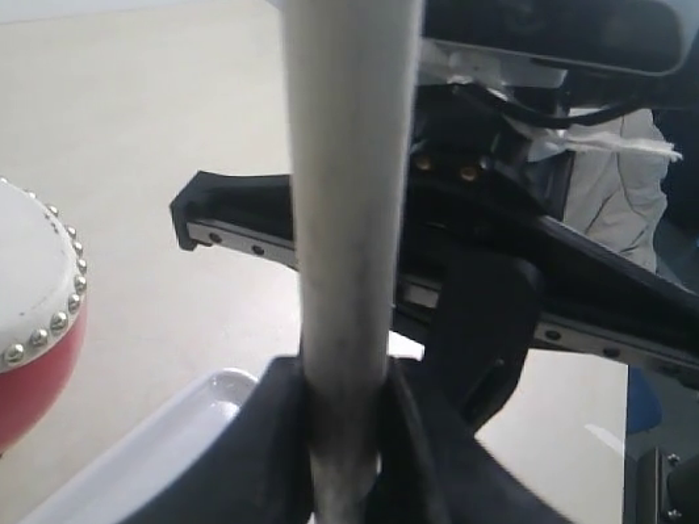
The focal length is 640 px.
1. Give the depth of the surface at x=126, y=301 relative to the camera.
18.0 inches from the camera.
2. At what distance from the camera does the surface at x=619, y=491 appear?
23.1 inches or so.
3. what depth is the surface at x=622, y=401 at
27.4 inches.
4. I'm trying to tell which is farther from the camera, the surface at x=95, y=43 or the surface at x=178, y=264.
My answer is the surface at x=95, y=43.
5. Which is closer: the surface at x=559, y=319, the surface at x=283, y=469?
Closer: the surface at x=283, y=469
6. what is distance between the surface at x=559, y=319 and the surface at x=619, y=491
Best guess: 18.9 inches.
